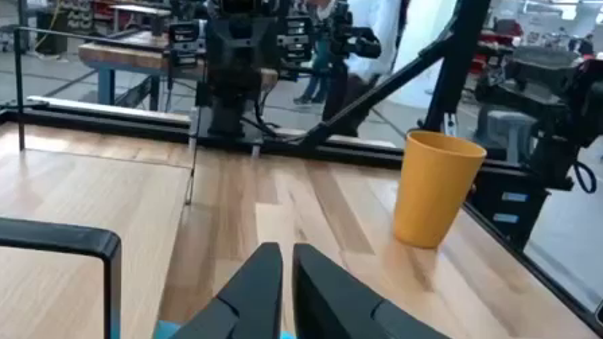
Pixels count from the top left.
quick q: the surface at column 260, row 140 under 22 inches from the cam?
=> No.
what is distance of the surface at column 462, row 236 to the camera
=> 24 inches.
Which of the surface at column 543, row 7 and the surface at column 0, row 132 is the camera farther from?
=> The surface at column 543, row 7.
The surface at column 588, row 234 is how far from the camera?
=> 109 inches.
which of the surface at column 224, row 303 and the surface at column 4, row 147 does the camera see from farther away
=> The surface at column 4, row 147.
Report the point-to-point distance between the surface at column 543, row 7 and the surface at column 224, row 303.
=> 167 inches.
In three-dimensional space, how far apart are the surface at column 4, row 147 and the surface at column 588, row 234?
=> 121 inches.
